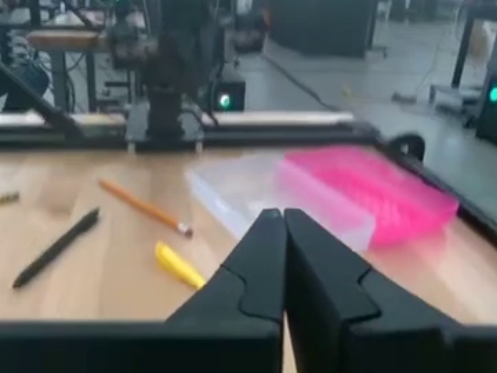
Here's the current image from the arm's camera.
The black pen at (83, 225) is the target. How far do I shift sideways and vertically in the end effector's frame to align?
18.4 centimetres left and 19.1 centimetres down

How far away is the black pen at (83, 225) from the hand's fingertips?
42.8 centimetres

